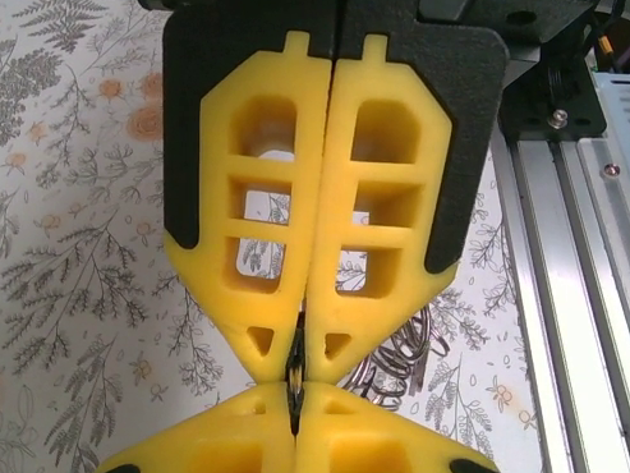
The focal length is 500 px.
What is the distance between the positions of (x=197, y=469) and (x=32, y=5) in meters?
0.526

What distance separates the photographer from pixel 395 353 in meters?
0.290

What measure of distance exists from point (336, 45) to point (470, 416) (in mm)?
247

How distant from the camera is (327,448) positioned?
0.069 m

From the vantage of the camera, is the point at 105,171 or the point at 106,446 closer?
the point at 106,446

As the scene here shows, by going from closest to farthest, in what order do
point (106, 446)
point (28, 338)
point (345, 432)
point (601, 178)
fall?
1. point (345, 432)
2. point (106, 446)
3. point (28, 338)
4. point (601, 178)

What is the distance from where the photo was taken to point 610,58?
0.414 m

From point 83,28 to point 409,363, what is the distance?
40.1cm

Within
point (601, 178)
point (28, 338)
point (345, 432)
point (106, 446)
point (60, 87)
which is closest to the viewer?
point (345, 432)

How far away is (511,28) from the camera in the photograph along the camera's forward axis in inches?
4.27

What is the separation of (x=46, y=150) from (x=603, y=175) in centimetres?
40.4

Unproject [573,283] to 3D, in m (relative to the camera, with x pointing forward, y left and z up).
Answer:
(0.314, -0.158, -0.028)

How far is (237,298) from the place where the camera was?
0.283ft

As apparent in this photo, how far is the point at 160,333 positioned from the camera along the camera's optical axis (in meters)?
0.295

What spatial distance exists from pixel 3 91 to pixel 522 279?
0.425 meters

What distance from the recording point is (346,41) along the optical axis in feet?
0.245

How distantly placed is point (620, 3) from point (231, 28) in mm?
356

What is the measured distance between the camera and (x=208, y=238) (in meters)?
0.083

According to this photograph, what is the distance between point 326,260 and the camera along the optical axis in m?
0.085

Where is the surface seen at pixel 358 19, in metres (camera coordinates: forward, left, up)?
(0.074, -0.006, 0.032)

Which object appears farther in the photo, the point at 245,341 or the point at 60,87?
the point at 60,87

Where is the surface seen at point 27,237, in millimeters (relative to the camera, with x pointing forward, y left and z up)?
(327, 196, -1)

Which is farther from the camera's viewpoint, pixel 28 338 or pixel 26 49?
pixel 26 49
